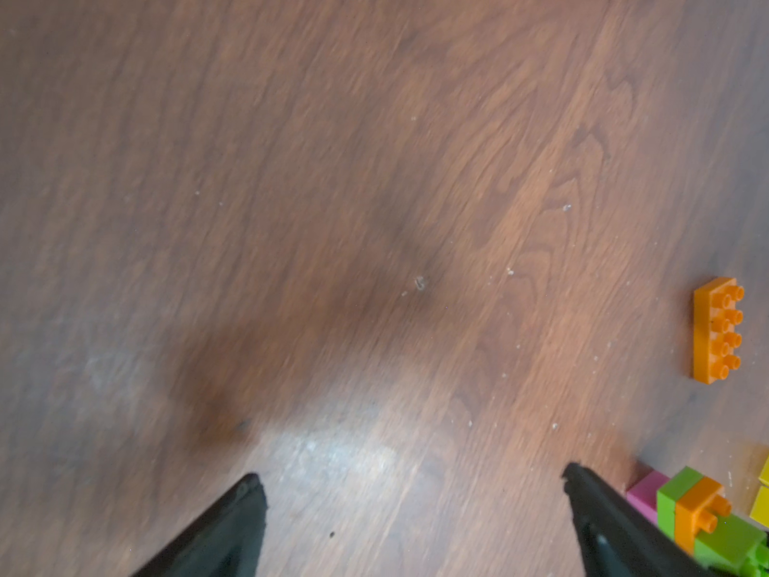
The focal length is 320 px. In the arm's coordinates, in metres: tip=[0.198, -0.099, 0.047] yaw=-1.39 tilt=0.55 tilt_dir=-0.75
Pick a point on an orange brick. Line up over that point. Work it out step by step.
Orange brick: pixel (701, 506)
Where the gripper would land: (377, 417)
Gap right in the picture: about 0.173 m
Gap up in the picture: about -0.070 m
Picture right, in the arm's axes = (cos(yaw), sin(yaw)) = (cos(-1.39), sin(-1.39)) = (0.180, -0.984)
Picture up, in the arm's axes = (-sin(yaw), cos(yaw)) = (0.984, 0.180)
Move = gap right * picture right + gap up * picture up = 0.173 * (0.180, -0.984) + (-0.070) * (0.984, 0.180) = (-0.038, -0.183) m
Target = tip + move = (0.198, -0.099) + (-0.038, -0.183) = (0.160, -0.282) m
Length of the move = sqrt((-0.038)^2 + (-0.183)^2) = 0.187 m
Lined up already (within 0.02 m)? 0.187 >= 0.02, so no
